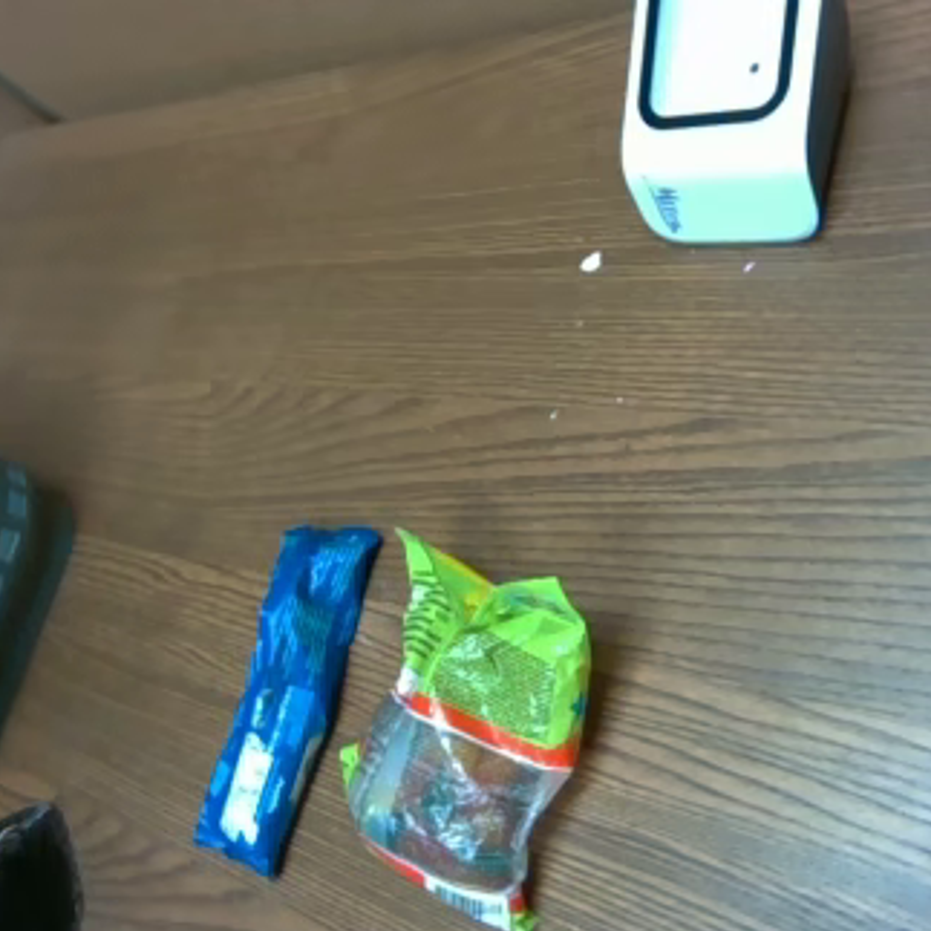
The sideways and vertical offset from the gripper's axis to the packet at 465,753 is 1.1 in to the left and 7.4 in down.
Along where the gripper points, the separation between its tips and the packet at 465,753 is 9.9 in.
